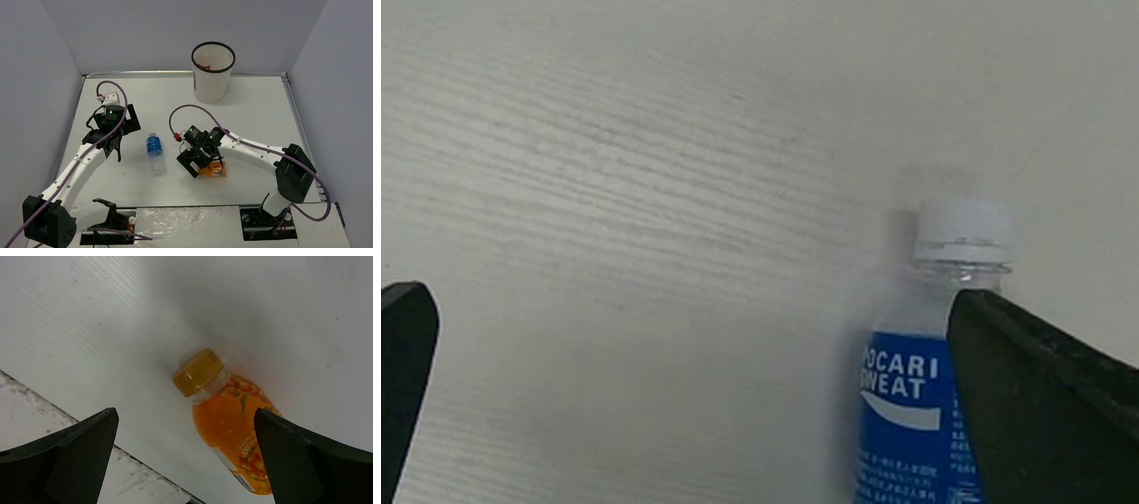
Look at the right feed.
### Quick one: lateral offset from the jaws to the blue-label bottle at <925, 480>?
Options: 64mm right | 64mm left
64mm right

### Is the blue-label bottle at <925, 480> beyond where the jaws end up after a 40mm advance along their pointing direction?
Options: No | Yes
No

